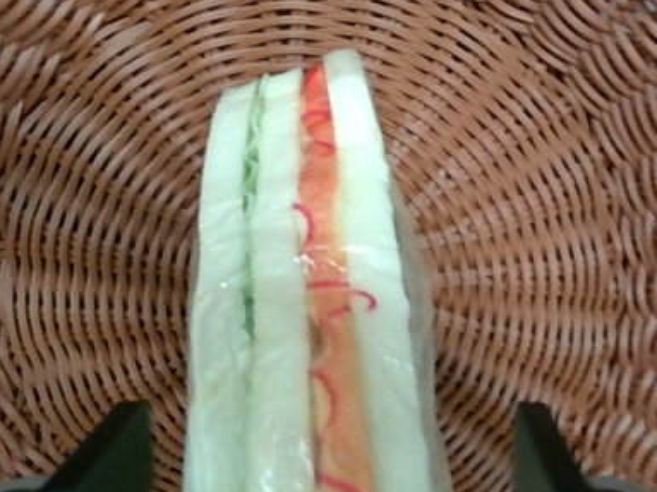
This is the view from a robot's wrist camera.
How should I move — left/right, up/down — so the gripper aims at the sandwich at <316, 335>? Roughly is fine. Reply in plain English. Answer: 0 cm to the left and 3 cm up, then it's aligned.
